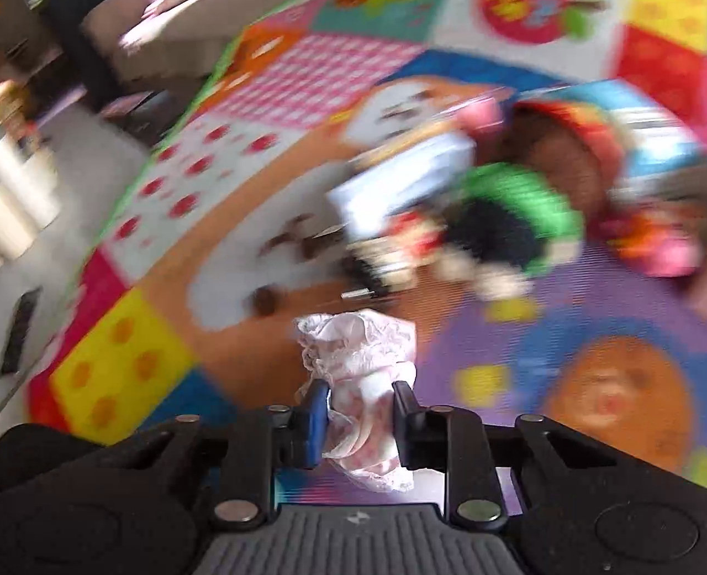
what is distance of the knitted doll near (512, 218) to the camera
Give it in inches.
7.5
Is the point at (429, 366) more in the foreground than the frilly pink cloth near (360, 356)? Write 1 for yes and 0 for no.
0
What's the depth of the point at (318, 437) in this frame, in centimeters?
10.0
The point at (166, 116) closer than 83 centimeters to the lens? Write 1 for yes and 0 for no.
0
